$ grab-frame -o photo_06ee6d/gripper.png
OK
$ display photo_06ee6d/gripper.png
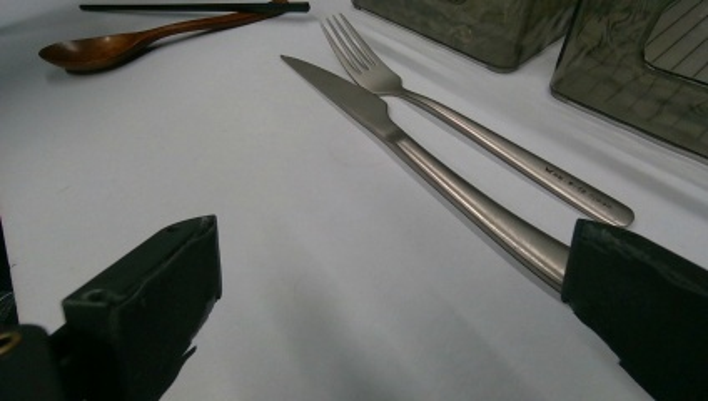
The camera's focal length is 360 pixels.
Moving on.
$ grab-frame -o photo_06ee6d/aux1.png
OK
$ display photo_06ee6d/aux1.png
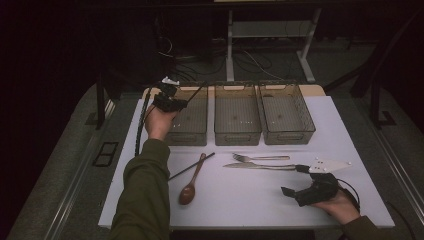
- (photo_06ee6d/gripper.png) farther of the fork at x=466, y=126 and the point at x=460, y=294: The fork at x=466, y=126.
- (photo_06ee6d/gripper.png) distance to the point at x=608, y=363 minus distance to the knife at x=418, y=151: -0.064 m.
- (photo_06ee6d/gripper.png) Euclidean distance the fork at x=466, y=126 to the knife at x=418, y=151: 0.030 m.
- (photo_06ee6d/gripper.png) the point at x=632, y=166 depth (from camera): 0.159 m.
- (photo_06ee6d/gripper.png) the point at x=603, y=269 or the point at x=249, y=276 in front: The point at x=603, y=269.
